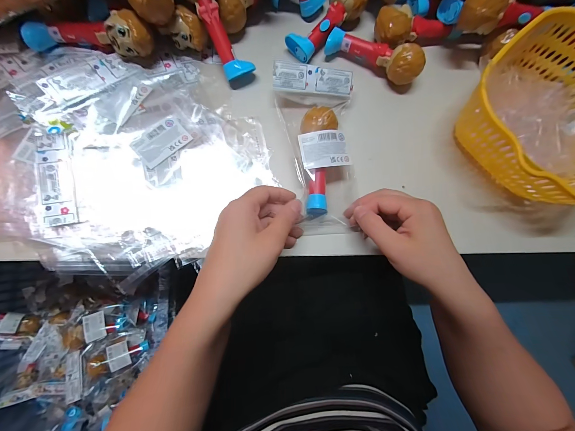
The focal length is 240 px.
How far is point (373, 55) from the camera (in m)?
0.296
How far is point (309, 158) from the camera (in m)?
0.261
